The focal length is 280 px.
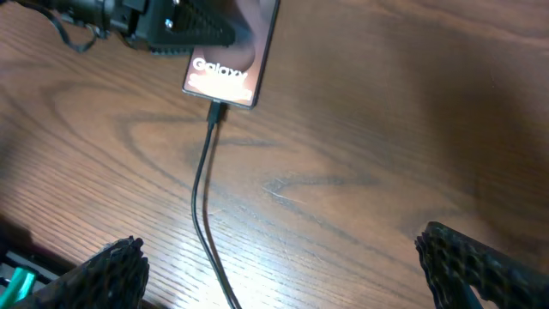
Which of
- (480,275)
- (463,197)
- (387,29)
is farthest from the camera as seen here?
(387,29)

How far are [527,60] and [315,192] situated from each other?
25.6 centimetres

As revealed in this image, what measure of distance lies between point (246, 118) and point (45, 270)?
0.862 feet

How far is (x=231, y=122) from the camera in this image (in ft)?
1.002

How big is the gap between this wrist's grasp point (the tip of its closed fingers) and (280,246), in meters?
0.193

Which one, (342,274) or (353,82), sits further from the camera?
(353,82)

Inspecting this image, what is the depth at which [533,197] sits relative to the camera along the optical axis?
0.852ft

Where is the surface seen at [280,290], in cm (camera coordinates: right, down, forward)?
(0.9, 13.4, 27.1)

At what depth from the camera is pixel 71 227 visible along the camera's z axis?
1.011 feet

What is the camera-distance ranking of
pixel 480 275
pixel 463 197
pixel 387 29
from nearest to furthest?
1. pixel 480 275
2. pixel 463 197
3. pixel 387 29

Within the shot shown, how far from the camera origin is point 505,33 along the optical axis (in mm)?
289

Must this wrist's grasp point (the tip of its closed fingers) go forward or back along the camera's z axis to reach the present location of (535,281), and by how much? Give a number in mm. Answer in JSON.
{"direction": "back", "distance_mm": 35}

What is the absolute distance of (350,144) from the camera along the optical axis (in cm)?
28.7

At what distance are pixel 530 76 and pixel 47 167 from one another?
0.534 metres

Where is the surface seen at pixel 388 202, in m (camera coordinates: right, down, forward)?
(0.114, 0.048, 0.273)

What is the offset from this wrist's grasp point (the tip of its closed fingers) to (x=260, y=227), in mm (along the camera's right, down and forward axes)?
(-12, 41, 189)

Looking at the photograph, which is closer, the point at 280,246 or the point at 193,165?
the point at 280,246

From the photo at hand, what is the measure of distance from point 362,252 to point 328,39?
0.229 m

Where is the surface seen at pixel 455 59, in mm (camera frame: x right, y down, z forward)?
(193, -99, 290)

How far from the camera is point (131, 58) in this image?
0.333 metres

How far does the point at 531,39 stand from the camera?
0.285 m

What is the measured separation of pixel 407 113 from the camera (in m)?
0.286

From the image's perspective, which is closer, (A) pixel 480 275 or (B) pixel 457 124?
(A) pixel 480 275

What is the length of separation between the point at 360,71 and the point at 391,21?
0.069 metres

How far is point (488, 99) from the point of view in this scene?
0.279 m

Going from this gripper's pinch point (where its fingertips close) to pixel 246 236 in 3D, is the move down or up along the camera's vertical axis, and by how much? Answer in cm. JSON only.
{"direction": "down", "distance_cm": 5.0}

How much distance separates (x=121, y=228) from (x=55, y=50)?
244 millimetres
